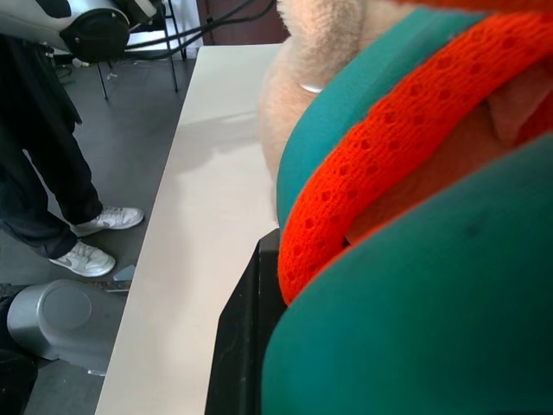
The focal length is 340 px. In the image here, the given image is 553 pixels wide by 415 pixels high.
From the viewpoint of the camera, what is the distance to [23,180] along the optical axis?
2.795ft

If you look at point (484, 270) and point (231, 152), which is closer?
point (484, 270)

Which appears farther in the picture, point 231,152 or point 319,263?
point 231,152

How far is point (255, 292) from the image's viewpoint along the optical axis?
68 mm

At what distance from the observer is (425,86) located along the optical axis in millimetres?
53

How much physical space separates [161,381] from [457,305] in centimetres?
24.6

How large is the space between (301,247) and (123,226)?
108.9 cm

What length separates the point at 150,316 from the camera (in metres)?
0.28

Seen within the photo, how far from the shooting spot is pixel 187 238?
0.33 metres

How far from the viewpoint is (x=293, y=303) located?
62mm

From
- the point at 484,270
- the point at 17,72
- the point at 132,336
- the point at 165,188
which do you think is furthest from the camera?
the point at 17,72

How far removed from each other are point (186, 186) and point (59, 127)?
27.65 inches

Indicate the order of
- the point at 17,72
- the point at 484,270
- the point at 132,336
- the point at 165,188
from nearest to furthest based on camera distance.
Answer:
the point at 484,270 → the point at 132,336 → the point at 165,188 → the point at 17,72

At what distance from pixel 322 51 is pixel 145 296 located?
26.7cm

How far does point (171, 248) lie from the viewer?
1.058 feet

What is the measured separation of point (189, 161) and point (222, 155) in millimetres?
40

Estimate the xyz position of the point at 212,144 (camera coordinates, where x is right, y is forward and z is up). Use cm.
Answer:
(-7.5, 43.3, 7.9)

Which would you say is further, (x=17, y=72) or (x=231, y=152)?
(x=17, y=72)

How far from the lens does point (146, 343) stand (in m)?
0.26

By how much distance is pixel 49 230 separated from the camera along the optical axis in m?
0.92

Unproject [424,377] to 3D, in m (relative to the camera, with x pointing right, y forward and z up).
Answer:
(0.024, 0.054, -0.027)

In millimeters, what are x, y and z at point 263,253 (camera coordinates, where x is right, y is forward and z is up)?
(-2, 74, -10)

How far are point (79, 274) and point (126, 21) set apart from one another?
85.8 centimetres
